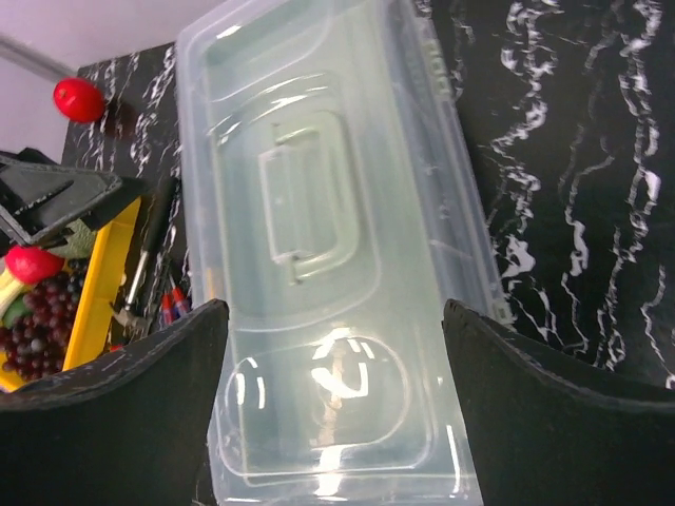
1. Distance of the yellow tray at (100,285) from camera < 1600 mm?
yes
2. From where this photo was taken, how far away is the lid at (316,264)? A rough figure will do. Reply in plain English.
Looks like 271 mm.
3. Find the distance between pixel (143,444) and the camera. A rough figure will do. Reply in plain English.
Pixel (143,444) sits about 85 mm away.
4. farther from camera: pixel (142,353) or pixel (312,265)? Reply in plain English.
pixel (312,265)
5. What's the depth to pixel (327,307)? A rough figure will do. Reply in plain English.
266 mm, roughly.
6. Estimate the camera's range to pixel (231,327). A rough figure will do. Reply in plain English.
Estimated at 297 mm.
